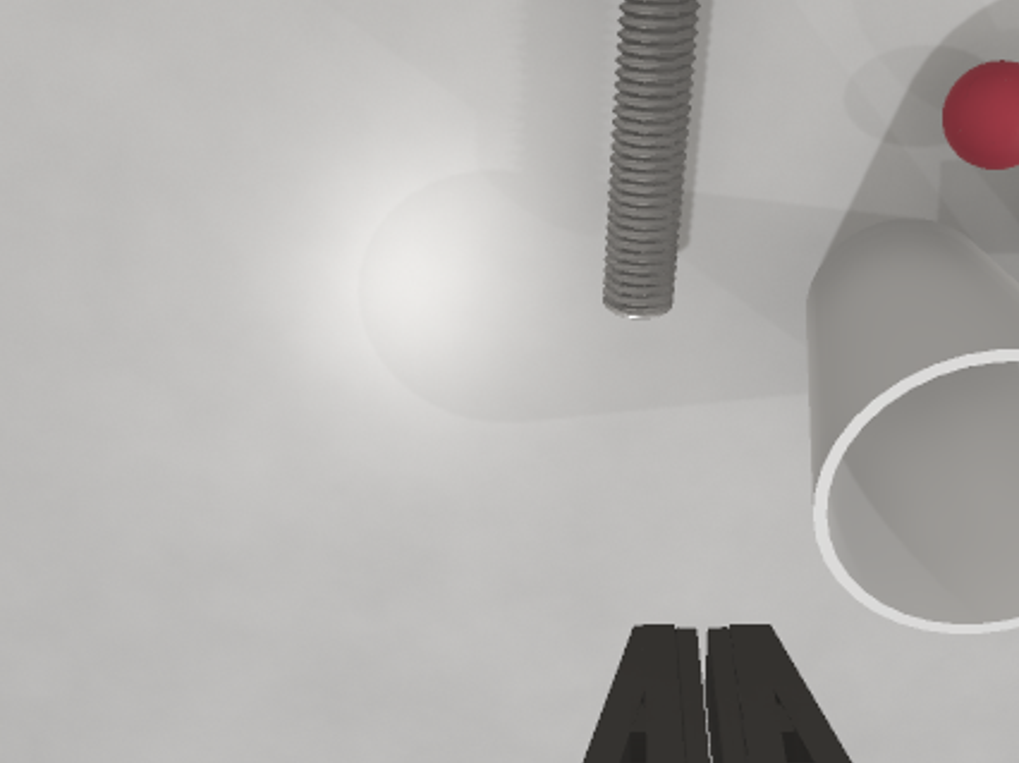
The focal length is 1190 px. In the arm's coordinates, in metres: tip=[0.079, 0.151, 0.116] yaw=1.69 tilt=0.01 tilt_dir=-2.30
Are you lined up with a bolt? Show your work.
Bolt: at (654, 68)
Spot straight below the gripper: (652, 112)
Error right in the picture ≈ -0.001 m
Error up in the picture ≈ 0.011 m
Picture right, in the arm's axes = (cos(yaw), sin(yaw)) = (cos(1.69), sin(1.69)) = (-0.119, 0.993)
Picture up, in the arm's axes = (-sin(yaw), cos(yaw)) = (-0.993, -0.119)
Move = error right × picture right + error up × picture up = -0.001 × (-0.119, 0.993) + 0.011 × (-0.993, -0.119) = (-0.011, -0.002) m
Goal = tip + move = (0.079, 0.151) + (-0.011, -0.002) = (0.068, 0.149) m
Distance to move = √((-0.011)² + (-0.002)²) = 0.011 m
Lined up (within 0.02 m)? 0.011 < 0.02, so yes
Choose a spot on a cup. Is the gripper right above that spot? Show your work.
Cup: at (969, 448)
Spot straight below the gripper: (652, 112)
Error right in the picture ≈ 0.088 m
Error up in the picture ≈ -0.092 m
Picture right, in the arm's axes = (cos(yaw), sin(yaw)) = (cos(1.69), sin(1.69)) = (-0.119, 0.993)
Picture up, in the arm's axes = (-sin(yaw), cos(yaw)) = (-0.993, -0.119)
Move = error right × picture right + error up × picture up = 0.088 × (-0.119, 0.993) + (-0.092) × (-0.993, -0.119) = (0.081, 0.098) m
Goal = tip + move = (0.079, 0.151) + (0.081, 0.098) = (0.160, 0.249) m
Distance to move = √(0.081² + 0.098²) = 0.127 m
Lined up (within 0.02 m)? 0.127 ≥ 0.02, so no
